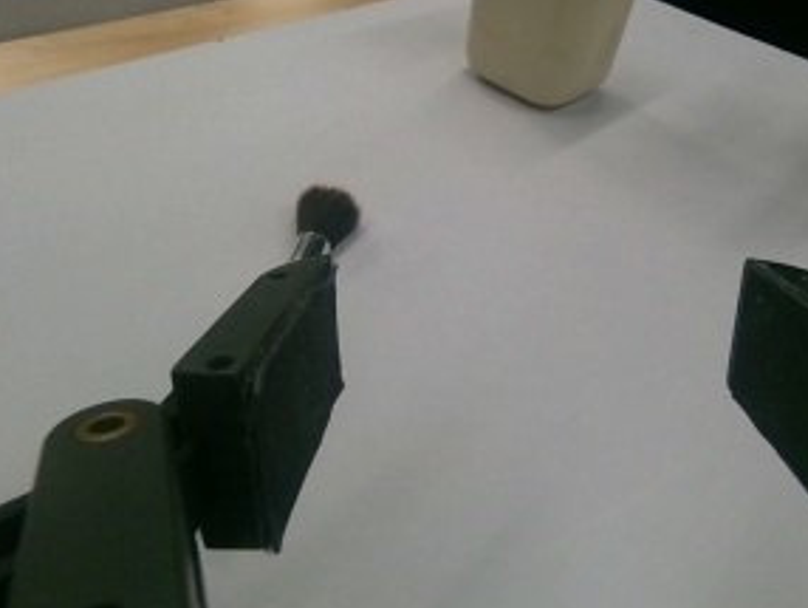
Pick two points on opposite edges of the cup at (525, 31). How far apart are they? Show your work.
Physical size: about 9.5 cm
Endpoints: (470, 31), (622, 31)
Size in pixels = 622 - 470 = 152 px
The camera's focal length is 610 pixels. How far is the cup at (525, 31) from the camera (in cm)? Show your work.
Depth = focal length * physical size / size in pixels = 610 * 9.5 / 152 = 38.1 cm
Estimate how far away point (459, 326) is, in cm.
24.7
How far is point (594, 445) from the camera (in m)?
0.217
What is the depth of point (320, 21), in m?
0.436
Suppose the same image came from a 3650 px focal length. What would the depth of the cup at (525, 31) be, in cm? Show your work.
Depth = focal length * physical size / size in pixels = 3650 * 9.5 / 152 = 228.1 cm
